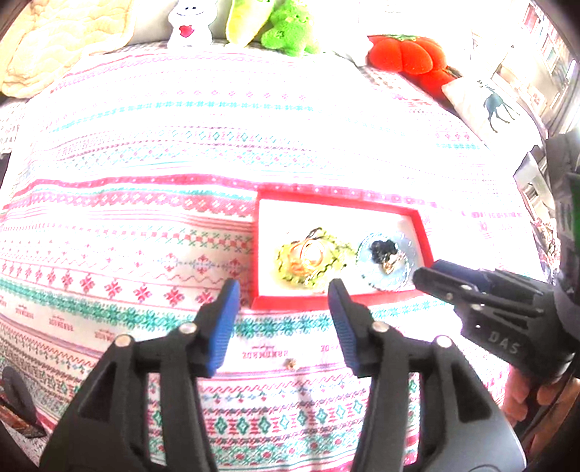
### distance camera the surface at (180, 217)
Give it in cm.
20.2

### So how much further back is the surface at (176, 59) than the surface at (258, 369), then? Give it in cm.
11.0

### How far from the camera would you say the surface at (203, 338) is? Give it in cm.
7.4

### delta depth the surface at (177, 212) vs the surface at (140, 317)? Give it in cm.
5.4

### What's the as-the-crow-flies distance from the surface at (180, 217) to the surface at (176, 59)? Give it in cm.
32.7

